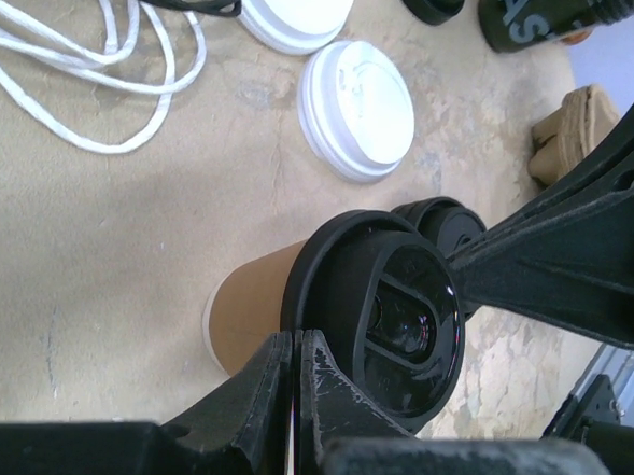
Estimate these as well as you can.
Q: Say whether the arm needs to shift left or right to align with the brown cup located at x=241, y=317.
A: left
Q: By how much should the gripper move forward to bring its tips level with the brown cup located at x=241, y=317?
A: approx. 0.033 m
